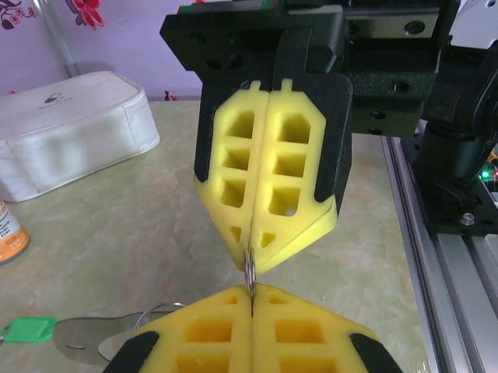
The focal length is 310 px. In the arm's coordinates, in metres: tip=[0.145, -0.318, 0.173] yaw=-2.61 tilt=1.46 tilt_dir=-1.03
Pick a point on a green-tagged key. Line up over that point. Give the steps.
Green-tagged key: at (28, 329)
Going straight down, the gripper lands: below the picture
Offset right in the picture ≈ -0.218 m
Offset up in the picture ≈ 0.081 m
Picture right, in the arm's axes = (cos(yaw), sin(yaw)) = (cos(-2.61), sin(-2.61)) = (-0.862, -0.507)
Picture up, in the arm's axes = (-sin(yaw), cos(yaw)) = (0.507, -0.862)
Move = offset right * picture right + offset up * picture up = -0.218 * (-0.862, -0.507) + 0.081 * (0.507, -0.862) = (0.229, 0.041) m
Target = tip + move = (0.145, -0.318) + (0.229, 0.041) = (0.374, -0.277) m
Length of the move = sqrt(0.229^2 + 0.041^2) = 0.233 m
Already lined up (within 0.02 m)? 0.233 >= 0.02, so no
